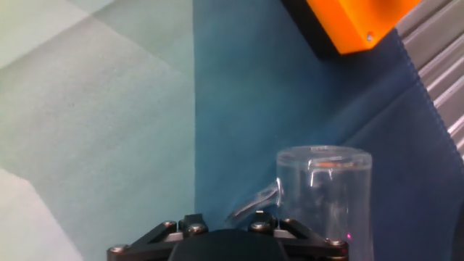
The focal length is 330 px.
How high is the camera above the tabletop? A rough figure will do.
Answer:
26 centimeters.
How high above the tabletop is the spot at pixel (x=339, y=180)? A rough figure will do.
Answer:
3 centimeters.
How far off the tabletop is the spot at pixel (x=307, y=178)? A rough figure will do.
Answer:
3 centimeters.
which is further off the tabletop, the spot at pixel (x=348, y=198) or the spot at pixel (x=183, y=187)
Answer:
The spot at pixel (x=348, y=198).
